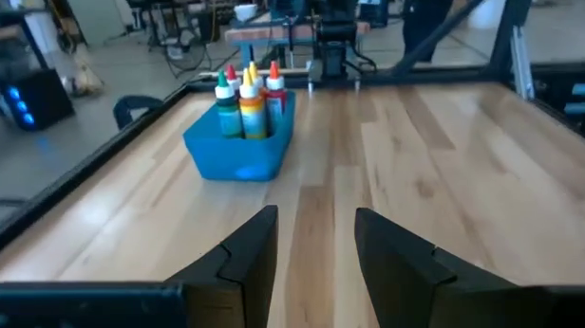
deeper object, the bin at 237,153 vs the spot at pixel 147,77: spot at pixel 147,77
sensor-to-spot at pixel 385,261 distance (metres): 0.08
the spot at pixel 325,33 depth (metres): 0.62
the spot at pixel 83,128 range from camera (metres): 2.85
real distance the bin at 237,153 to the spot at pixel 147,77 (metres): 4.11
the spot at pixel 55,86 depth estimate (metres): 3.05
